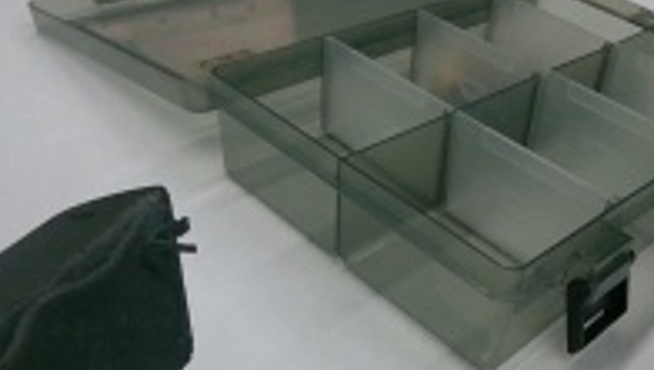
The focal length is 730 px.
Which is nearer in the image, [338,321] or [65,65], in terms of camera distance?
[338,321]

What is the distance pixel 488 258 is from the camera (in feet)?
0.584

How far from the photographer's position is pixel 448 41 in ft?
0.958

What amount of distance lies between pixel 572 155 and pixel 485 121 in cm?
3.7

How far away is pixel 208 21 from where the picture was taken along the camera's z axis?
37.0 centimetres

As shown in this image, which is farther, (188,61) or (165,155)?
(188,61)

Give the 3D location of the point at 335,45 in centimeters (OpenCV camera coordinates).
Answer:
(0.4, -5.0, 27.0)

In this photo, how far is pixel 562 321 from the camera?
21.5cm

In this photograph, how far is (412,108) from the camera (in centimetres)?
25.1

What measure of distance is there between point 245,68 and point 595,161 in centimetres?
12.7

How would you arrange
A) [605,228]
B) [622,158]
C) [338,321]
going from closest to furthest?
[605,228] < [338,321] < [622,158]

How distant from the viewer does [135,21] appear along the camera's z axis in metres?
0.365

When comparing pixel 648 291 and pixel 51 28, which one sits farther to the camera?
pixel 51 28

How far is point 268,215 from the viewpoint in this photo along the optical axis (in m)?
0.258

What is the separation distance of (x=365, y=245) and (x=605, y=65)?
14.1 cm

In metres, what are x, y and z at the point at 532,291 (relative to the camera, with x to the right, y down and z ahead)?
(0.053, 0.027, 0.179)

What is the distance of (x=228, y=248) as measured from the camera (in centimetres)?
24.4

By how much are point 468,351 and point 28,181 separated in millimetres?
162

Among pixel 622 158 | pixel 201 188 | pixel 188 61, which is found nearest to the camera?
pixel 622 158

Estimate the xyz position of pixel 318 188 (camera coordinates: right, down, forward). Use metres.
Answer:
(-0.001, 0.001, 0.228)

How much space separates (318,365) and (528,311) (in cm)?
6.1

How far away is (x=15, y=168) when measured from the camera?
27.7 cm

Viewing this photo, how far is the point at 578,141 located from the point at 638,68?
0.052 metres
